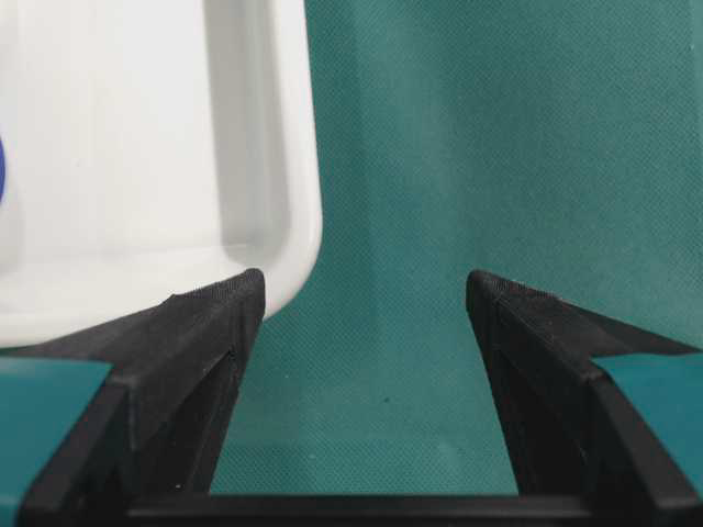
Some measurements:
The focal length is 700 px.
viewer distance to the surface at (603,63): 23.6 centimetres
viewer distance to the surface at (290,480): 24.1 centimetres
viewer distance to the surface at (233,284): 15.0 centimetres
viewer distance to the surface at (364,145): 24.3 centimetres
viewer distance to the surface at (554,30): 23.8 centimetres
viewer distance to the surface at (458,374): 23.7 centimetres
